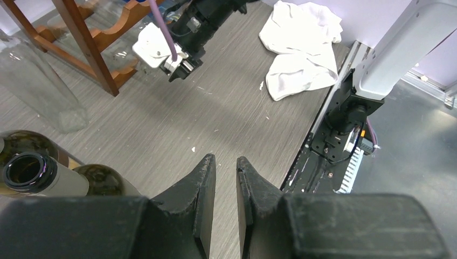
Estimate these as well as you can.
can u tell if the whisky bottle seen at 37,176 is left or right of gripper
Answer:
Left
